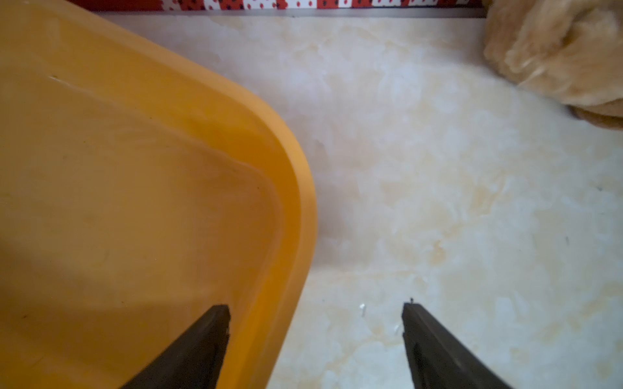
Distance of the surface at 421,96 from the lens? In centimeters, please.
15.8 centimeters.
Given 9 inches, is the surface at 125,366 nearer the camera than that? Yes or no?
Yes.
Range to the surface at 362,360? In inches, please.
5.2 inches.
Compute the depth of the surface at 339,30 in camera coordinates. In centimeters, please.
16.1 centimeters.
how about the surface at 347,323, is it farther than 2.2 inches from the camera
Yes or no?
Yes.
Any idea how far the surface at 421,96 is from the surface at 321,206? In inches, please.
4.1 inches.
